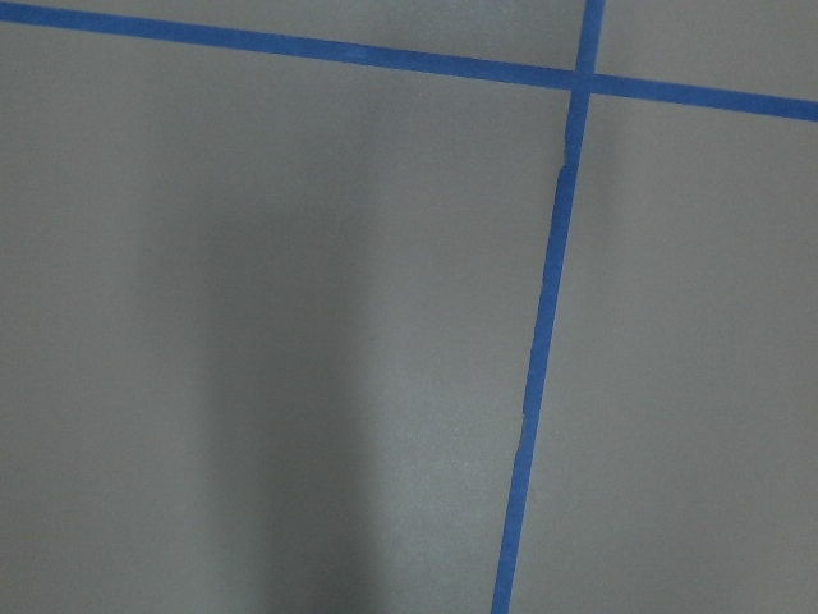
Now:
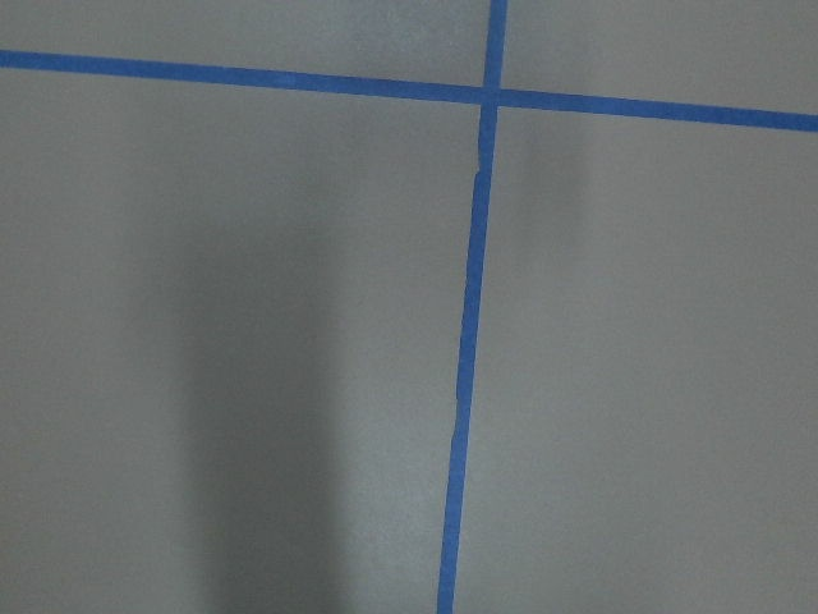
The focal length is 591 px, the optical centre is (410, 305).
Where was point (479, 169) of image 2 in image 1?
[565, 163]
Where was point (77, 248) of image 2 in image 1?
[121, 230]
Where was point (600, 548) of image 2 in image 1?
[665, 575]
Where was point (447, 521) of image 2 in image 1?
[505, 539]
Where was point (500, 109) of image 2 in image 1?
[592, 96]
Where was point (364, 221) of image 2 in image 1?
[434, 215]
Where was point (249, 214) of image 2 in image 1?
[309, 201]
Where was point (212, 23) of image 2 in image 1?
out of view
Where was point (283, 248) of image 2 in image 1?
[344, 241]
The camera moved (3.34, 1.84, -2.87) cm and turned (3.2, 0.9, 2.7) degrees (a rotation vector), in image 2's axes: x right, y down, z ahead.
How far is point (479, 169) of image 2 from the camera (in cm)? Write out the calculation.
Same point in image 1: (565, 163)
Lens distortion: small
Without the rotation = (565, 163) rotated by (-3.2, -0.9, -2.7) degrees = (547, 191)
Shift in x = 547 - 479 = 68 px
Pixels from centre = 547 - 410 = 137 px
Depth = (focal length * move right - pixels from centre * move ahead) / shift = (591 * 3.34 - 137 * (-2.87)) / 68 = (1973.94 - (-393.19)) / 68 = 2367.13 / 68 = 34.8 cm
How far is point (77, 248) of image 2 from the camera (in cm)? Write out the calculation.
Same point in image 1: (121, 230)
Lens distortion: small
Without the rotation = (121, 230) rotated by (-3.2, -0.9, -2.7) degrees = (108, 277)
Shift in x = 108 - 77 = 31 px
Pixels from centre = 108 - 410 = -302 px
Depth = (focal length * move right - pixels from centre * move ahead) / shift = (591 * 3.34 - (-302) * (-2.87)) / 31 = (1973.94 - 866.74) / 31 = 1107.2 / 31 = 35.7 cm
